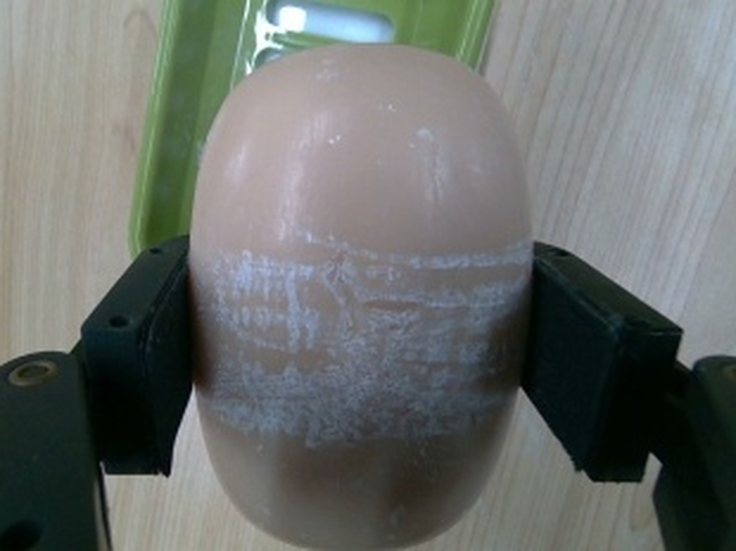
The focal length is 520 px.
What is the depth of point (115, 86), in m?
0.192
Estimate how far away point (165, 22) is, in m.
0.149
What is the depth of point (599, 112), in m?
0.170
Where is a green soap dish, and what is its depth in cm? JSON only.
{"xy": [238, 22], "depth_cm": 16.6}
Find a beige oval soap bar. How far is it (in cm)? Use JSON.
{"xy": [364, 245], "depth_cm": 6.4}
